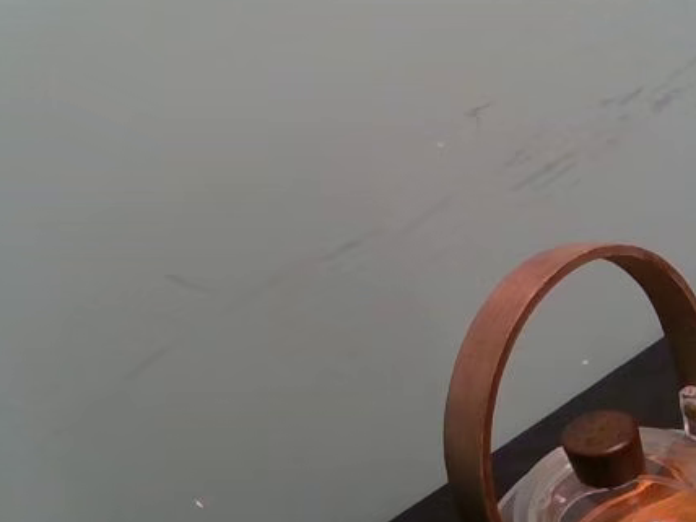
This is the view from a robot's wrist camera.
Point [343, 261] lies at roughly 0.409 metres from the camera.
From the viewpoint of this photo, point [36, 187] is 0.368 metres away.
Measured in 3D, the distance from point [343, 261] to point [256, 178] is 0.075 metres.
